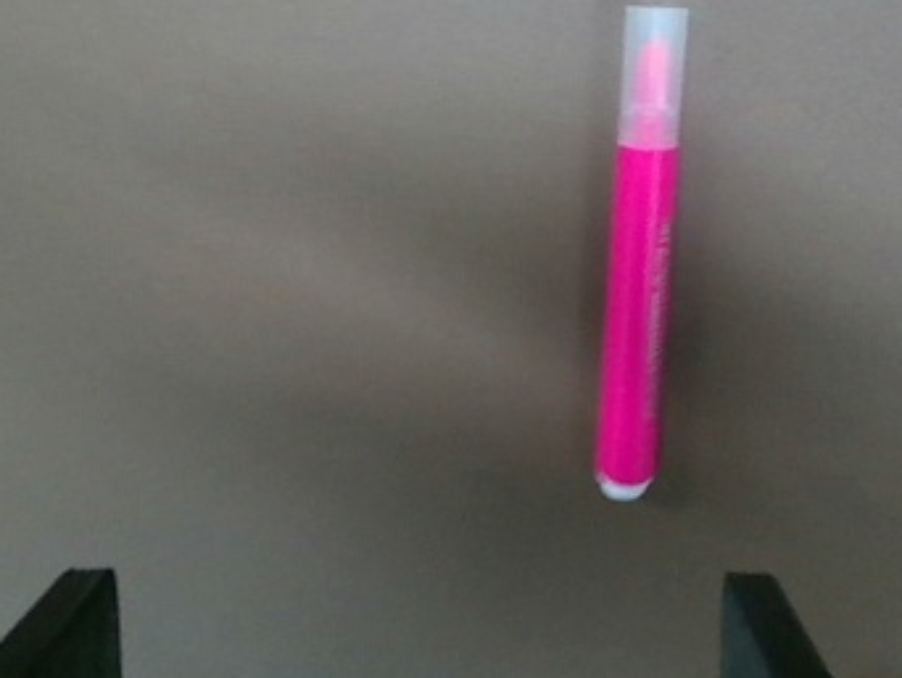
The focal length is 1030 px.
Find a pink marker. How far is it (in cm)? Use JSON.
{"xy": [652, 67], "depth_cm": 26.0}
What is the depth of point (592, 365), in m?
0.284
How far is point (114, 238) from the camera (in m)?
0.290
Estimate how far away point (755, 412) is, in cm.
28.2
